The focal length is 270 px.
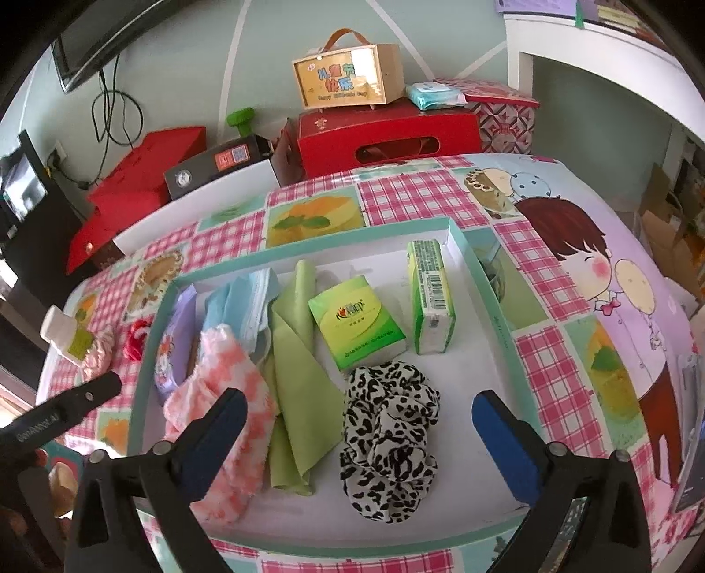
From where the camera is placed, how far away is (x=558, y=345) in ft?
0.526

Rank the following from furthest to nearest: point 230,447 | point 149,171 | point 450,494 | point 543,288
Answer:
1. point 149,171
2. point 543,288
3. point 450,494
4. point 230,447

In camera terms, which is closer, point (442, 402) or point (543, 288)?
point (442, 402)

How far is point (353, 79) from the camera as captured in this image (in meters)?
0.376

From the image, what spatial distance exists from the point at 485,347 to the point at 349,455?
0.115 meters

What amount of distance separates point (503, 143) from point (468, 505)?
25.36 inches

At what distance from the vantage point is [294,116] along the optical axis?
21.22 inches

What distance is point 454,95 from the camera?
0.357 meters

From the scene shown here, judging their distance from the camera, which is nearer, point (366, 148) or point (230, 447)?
point (230, 447)

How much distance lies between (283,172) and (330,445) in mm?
423

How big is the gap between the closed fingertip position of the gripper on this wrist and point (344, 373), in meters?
0.038

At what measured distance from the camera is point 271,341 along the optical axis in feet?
0.621

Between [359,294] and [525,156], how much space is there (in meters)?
0.386

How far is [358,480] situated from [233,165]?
45.6 cm

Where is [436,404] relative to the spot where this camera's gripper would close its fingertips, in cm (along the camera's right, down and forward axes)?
(4.2, 1.5, 0.8)

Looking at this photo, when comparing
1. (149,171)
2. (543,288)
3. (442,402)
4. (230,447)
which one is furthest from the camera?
(149,171)

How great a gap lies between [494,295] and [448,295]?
4.2 centimetres

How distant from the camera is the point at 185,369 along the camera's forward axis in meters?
0.178

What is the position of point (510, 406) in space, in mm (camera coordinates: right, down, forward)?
(96, 60, 143)

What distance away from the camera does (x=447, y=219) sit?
0.217m

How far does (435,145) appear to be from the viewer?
1.322ft

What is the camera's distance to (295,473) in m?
0.135

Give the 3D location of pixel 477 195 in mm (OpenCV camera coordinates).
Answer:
(139, -133, 271)

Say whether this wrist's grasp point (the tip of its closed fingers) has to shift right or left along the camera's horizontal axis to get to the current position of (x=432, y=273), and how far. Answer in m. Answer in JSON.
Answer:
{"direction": "right", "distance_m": 0.044}

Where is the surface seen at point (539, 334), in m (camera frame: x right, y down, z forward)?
(0.137, 0.018, 0.169)

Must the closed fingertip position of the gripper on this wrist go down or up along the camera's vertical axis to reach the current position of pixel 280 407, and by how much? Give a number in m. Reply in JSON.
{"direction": "down", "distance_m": 0.023}

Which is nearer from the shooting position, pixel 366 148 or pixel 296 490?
pixel 296 490
